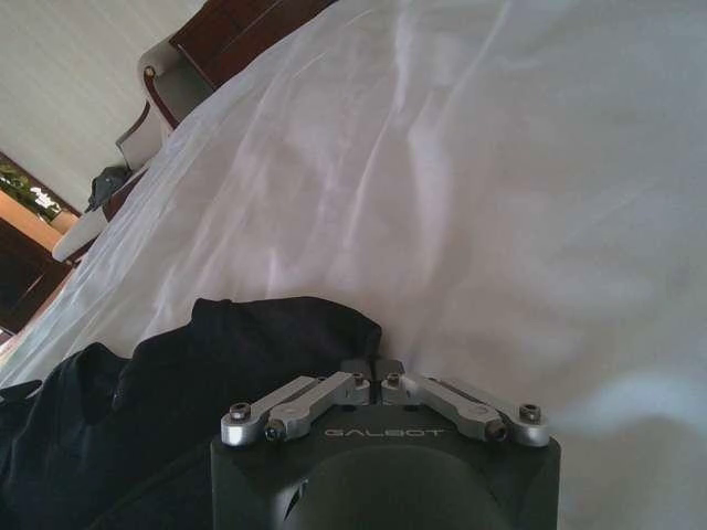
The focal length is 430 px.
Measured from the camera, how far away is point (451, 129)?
0.28 meters

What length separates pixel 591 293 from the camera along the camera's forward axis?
16.0 centimetres

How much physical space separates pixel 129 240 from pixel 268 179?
0.32 m

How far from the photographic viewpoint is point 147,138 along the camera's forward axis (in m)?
3.33

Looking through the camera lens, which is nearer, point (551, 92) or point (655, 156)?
point (655, 156)

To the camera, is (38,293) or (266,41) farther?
(38,293)

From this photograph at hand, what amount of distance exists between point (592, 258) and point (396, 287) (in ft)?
0.32

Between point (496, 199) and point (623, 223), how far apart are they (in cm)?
6.4

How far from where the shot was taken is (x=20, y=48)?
3060 millimetres

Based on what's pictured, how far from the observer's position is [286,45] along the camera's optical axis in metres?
1.01

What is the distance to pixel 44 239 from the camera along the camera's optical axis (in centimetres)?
444.8

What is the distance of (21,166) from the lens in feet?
12.10

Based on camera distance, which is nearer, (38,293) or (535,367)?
(535,367)

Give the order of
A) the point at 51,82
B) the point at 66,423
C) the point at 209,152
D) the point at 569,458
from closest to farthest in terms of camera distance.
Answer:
the point at 569,458 < the point at 66,423 < the point at 209,152 < the point at 51,82

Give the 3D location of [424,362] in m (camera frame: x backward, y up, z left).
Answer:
(-0.194, -0.042, -0.034)

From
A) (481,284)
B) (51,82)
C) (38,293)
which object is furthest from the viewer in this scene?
(38,293)

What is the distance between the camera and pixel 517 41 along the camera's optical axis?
0.30 metres

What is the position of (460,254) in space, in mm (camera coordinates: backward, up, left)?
(-217, 7, -56)

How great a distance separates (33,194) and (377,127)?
18.138ft

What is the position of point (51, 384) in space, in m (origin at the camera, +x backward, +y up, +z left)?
(-0.372, -0.100, 0.257)

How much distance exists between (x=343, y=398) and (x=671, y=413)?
0.10 metres

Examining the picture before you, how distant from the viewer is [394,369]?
179mm

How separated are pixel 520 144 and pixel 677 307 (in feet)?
0.41
